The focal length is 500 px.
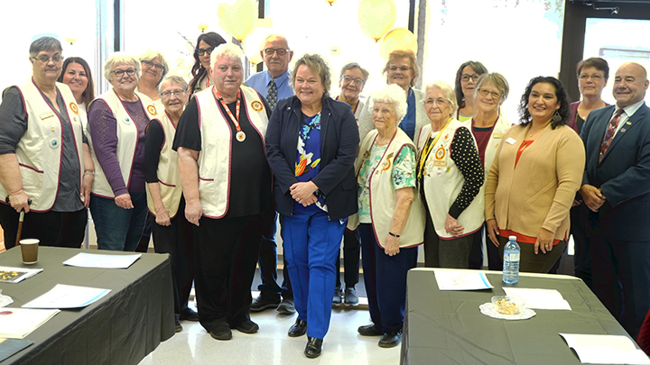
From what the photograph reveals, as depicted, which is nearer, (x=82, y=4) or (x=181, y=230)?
(x=181, y=230)

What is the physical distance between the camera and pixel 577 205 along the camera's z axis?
311 centimetres

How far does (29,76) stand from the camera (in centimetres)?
286

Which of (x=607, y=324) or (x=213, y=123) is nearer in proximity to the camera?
(x=607, y=324)

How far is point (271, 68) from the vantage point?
11.4 ft

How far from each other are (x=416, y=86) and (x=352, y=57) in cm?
69

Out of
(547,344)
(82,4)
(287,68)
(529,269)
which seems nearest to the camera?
(547,344)

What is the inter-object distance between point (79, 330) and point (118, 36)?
446 cm

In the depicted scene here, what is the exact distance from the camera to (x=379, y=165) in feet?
9.06

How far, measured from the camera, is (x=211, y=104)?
9.21ft

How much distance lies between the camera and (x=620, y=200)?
2740 millimetres

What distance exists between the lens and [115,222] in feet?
10.1

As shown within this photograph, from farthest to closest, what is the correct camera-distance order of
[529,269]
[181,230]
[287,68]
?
1. [287,68]
2. [181,230]
3. [529,269]

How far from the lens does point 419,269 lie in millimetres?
2207

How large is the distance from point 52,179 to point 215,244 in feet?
3.16

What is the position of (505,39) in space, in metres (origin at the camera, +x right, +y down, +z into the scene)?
(1.69, -1.35, 4.71)

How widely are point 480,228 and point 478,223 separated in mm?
70

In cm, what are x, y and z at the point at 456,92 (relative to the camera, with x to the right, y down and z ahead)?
(85, -58, 325)

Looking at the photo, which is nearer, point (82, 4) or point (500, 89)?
point (500, 89)

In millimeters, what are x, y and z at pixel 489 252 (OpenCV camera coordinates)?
(934, 399, 2846)

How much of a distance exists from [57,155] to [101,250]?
2.97ft

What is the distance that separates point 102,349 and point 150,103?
195cm

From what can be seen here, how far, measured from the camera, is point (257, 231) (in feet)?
9.87
